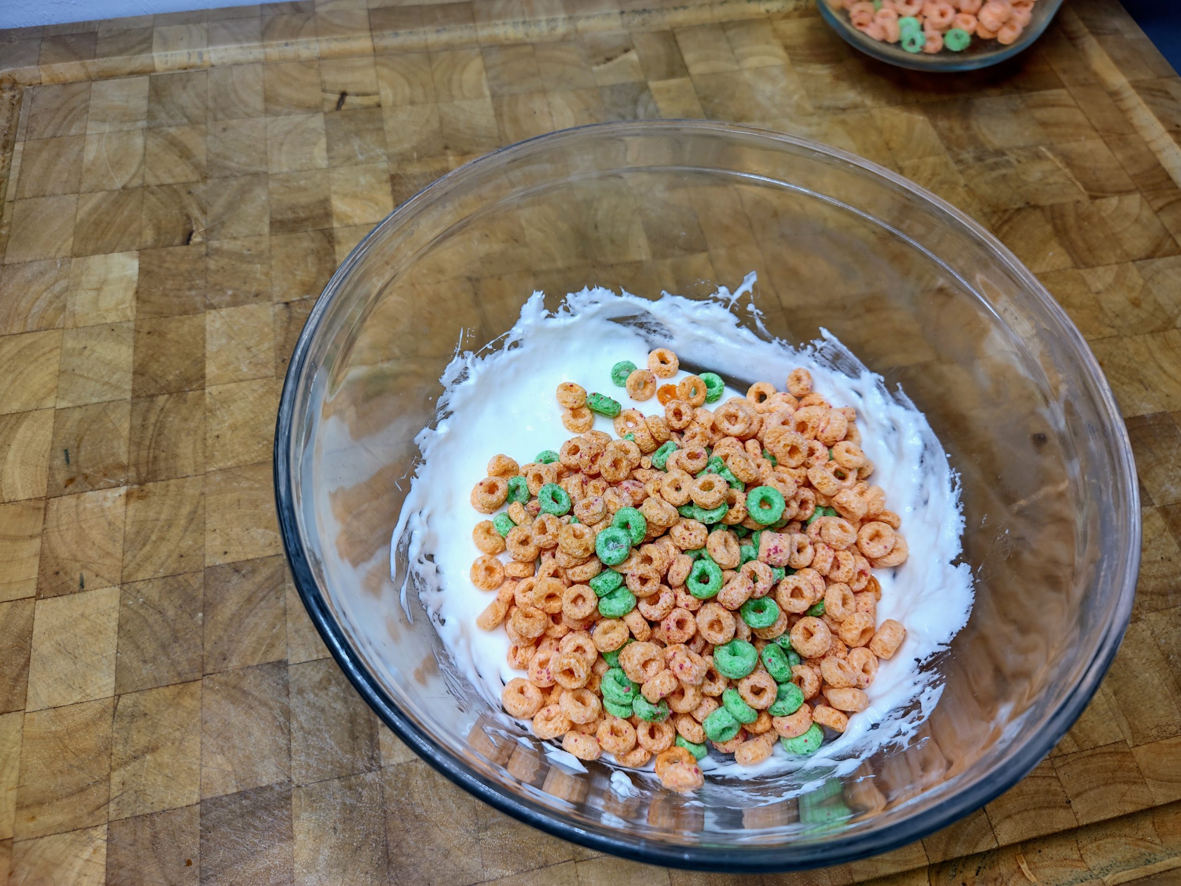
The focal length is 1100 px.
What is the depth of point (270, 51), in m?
0.49
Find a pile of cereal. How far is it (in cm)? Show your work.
Pixel: (691, 572)
Edges: (479, 625), (897, 522)
Size in the image = √((897 − 479)² + (625 − 522)²) = 431 px
Physical size ≈ 13.9 cm
Depth = focal length × physical size / size in the image = 1100 × 13.9 / 431 = 35.5 cm
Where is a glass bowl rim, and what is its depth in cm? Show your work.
Pixel: (710, 852)
Edges: (279, 439), (1106, 669)
Size in the image = √((1106 − 279)² + (669 − 439)²) = 858 px
Physical size ≈ 23.8 cm
Depth = focal length × physical size / size in the image = 1100 × 23.8 / 858 = 30.5 cm
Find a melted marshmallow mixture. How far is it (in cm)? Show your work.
Pixel: (741, 355)
Edges: (438, 411), (967, 567)
Size in the image = √((967 − 438)² + (567 − 411)²) = 552 px
Physical size ≈ 19.8 cm
Depth = focal length × physical size / size in the image = 1100 × 19.8 / 552 = 39.5 cm
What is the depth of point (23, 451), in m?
0.41
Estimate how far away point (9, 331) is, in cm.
42.7
